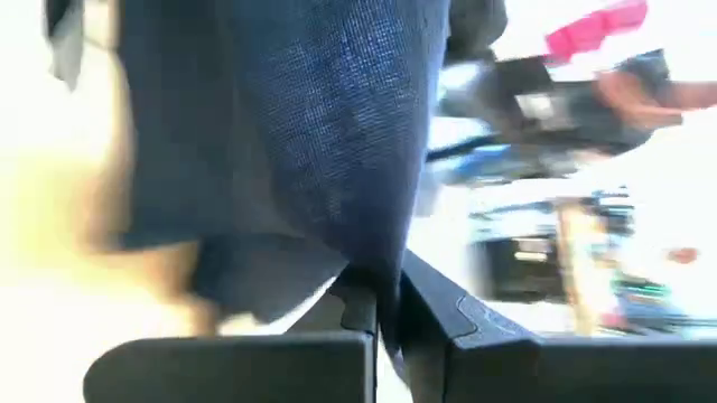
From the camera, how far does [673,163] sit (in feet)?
7.872

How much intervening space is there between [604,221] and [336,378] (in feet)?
9.698

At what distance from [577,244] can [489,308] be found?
271.9 centimetres

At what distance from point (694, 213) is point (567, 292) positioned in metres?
0.948

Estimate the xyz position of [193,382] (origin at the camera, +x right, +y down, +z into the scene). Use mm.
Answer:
(-16, 18, 35)

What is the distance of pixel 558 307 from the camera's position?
2.487 m

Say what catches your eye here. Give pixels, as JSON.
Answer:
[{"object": "napkin", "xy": [380, 260]}]

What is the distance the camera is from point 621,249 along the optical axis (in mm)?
2424

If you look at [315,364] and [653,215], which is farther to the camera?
[653,215]

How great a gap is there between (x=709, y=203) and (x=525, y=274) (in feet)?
3.989

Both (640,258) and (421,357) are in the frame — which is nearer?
(421,357)

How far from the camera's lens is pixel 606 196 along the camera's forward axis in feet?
8.157

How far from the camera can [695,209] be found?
2.347m

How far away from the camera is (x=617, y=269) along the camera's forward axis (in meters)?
2.399

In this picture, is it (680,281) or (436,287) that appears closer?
(436,287)

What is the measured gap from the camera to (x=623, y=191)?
2466 millimetres

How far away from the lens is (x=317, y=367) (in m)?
0.035

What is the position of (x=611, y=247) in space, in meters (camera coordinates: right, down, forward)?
(1.701, 0.312, 2.419)
